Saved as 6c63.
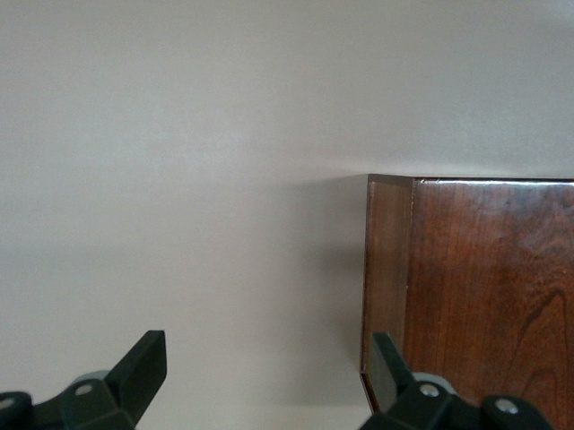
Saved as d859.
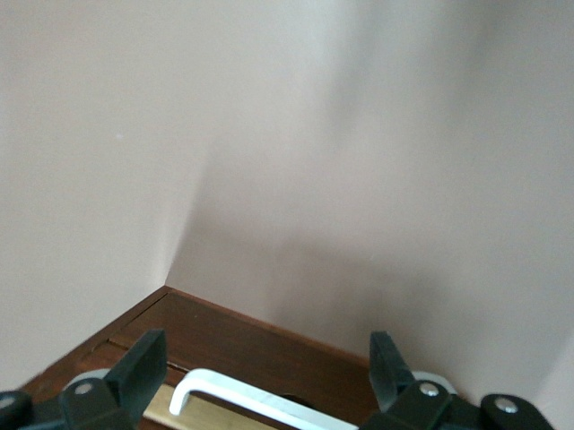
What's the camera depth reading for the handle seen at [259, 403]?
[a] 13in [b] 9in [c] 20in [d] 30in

[b] 9in

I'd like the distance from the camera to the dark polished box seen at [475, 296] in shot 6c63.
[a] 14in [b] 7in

[a] 14in

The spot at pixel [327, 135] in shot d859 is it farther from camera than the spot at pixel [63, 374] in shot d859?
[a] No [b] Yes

[b] Yes

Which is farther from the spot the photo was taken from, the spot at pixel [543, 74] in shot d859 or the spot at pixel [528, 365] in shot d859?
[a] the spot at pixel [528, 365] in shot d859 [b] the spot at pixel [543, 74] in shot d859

[a] the spot at pixel [528, 365] in shot d859

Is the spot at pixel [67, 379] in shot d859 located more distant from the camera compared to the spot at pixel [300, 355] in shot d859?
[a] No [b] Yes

[a] No

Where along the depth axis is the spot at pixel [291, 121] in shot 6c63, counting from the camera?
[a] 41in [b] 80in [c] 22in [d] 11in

[c] 22in

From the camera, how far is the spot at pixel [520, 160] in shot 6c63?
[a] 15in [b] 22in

[b] 22in

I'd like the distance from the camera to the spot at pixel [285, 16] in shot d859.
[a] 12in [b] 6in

[a] 12in

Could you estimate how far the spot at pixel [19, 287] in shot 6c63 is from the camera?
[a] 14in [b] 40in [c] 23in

[c] 23in

